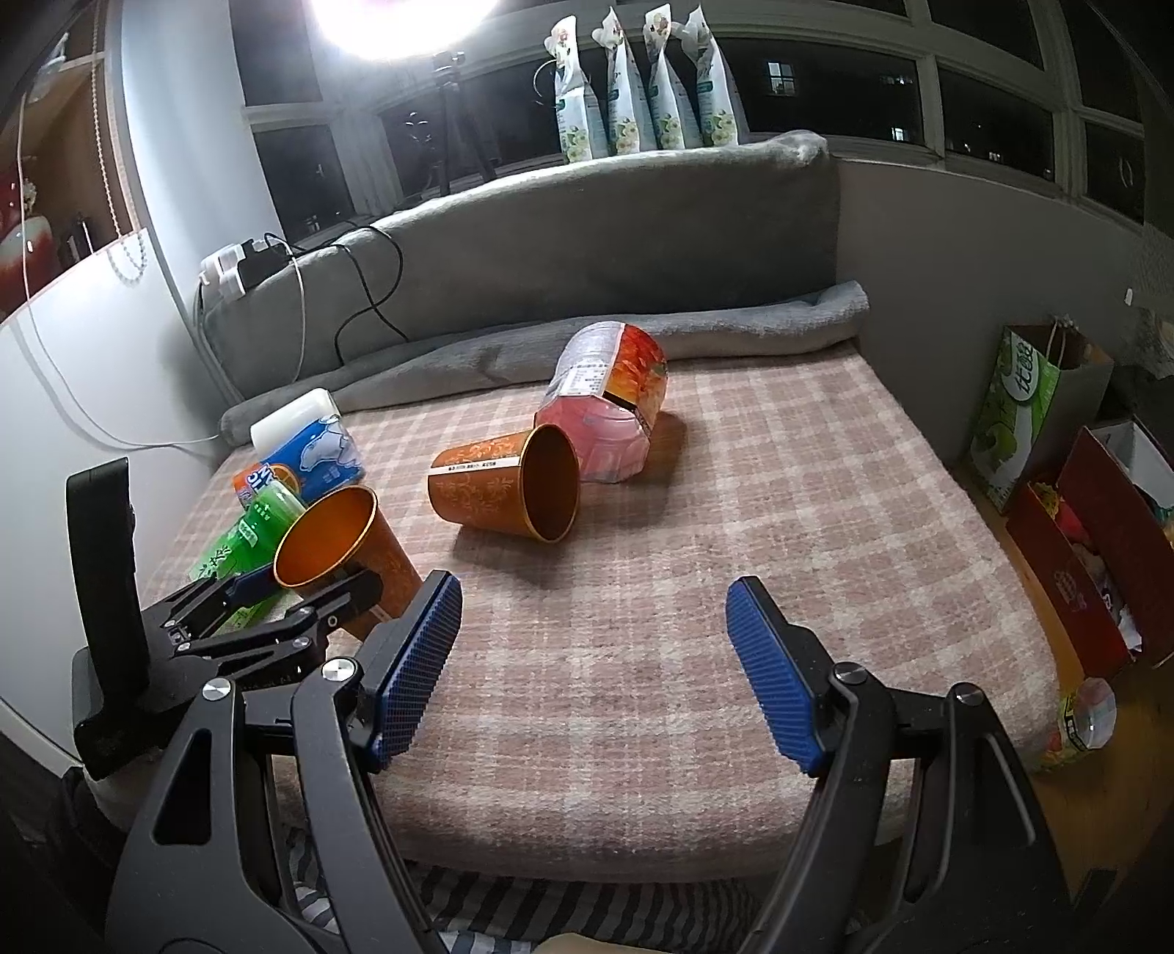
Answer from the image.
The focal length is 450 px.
**Question:** For a two-finger grasp, how wide is the copper cup seen at x=515, y=481?
(1) 6 cm (2) 10 cm
**Answer:** 1

**Question:** Find the distance between the copper cup seen at x=515, y=481 and the camera.
(1) 3 cm (2) 5 cm (3) 12 cm (4) 25 cm
**Answer:** 4

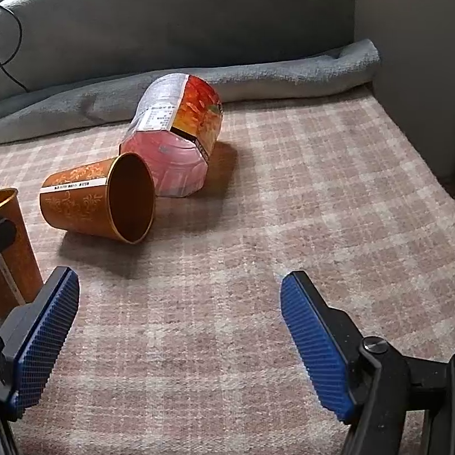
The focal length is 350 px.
**Question:** Find the distance between the copper cup seen at x=107, y=198 and the camera.
(1) 57 cm (2) 37 cm (3) 24 cm
**Answer:** 3

